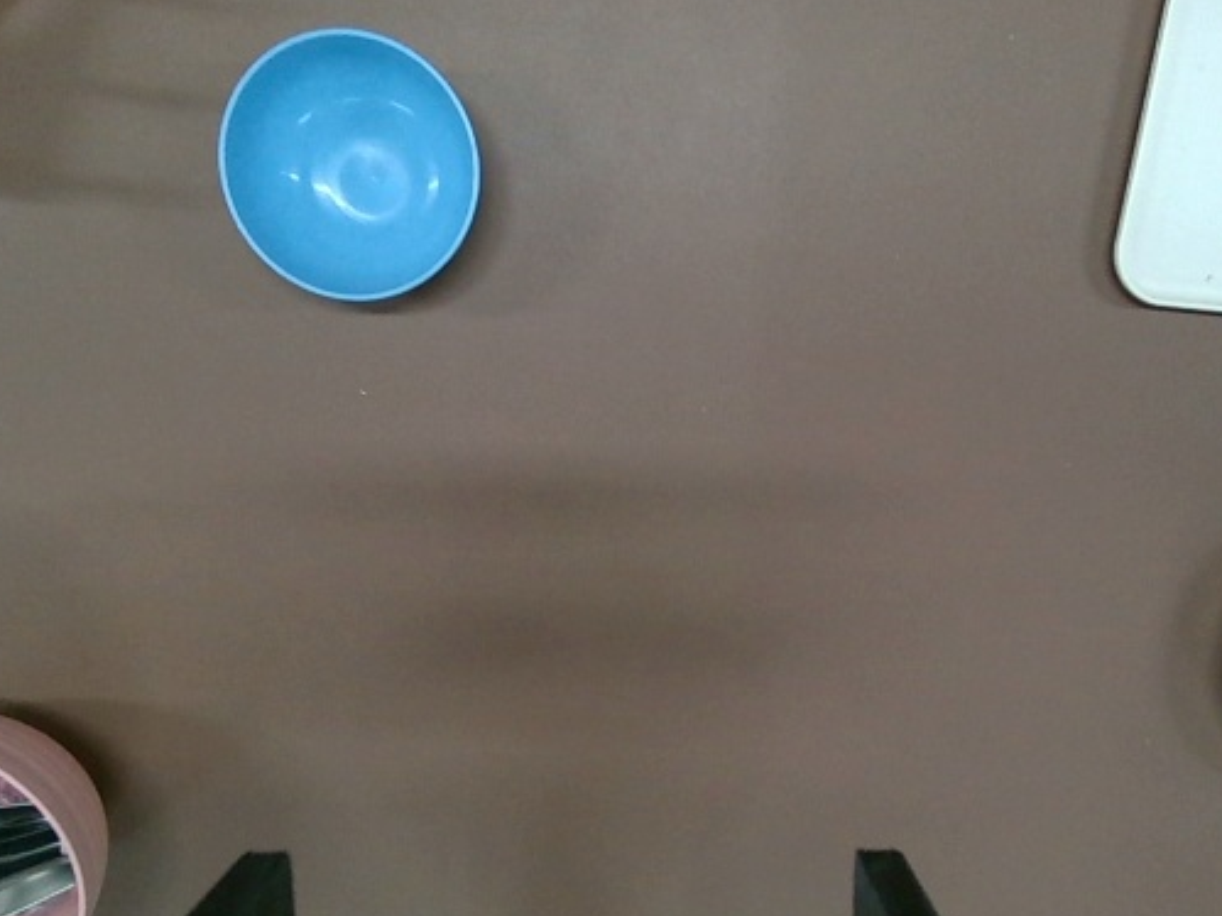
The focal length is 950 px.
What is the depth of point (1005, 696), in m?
0.64
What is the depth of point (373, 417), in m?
0.57
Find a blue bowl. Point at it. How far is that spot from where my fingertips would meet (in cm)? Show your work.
Where the fingertips would meet: pixel (577, 868), depth ≈ 16.4 cm
Blue bowl: pixel (348, 143), depth ≈ 52.3 cm
Ahead = object depth - fingertip depth = 52.3 - 16.4 = 35.9 cm
Right of the fingertips ≈ -15.0 cm
Down from the fingertips ≈ -26.6 cm
Total distance = √(ahead² + right² + down²) = √(35.9² + (-15.0)² + (-26.6)²) = 47.1 cm
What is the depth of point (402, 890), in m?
0.66
